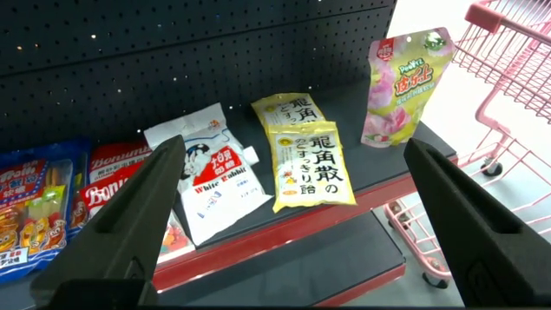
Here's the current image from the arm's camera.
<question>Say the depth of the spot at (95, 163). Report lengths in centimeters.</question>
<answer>Around 50.3 cm.</answer>
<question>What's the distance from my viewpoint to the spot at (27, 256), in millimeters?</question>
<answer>Looks like 365 mm.</answer>
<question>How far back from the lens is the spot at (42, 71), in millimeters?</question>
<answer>About 438 mm.</answer>
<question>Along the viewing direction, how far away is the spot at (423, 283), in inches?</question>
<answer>The camera is 34.6 in from the spot at (423, 283).</answer>
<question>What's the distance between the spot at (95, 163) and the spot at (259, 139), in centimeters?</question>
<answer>It comes to 29.6 cm.</answer>
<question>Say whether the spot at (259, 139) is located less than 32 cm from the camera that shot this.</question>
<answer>Nope</answer>
